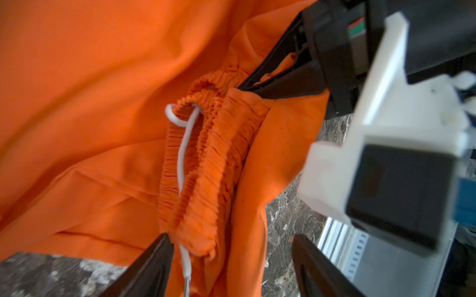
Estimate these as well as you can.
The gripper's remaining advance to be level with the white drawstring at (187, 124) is 7.2 cm.
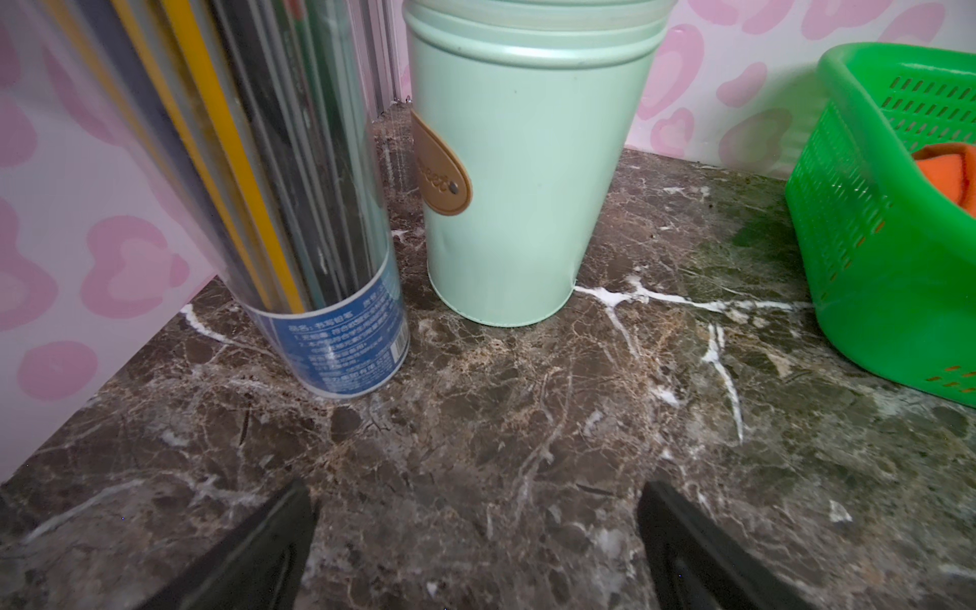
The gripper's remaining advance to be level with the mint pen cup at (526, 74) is 6.6 cm.
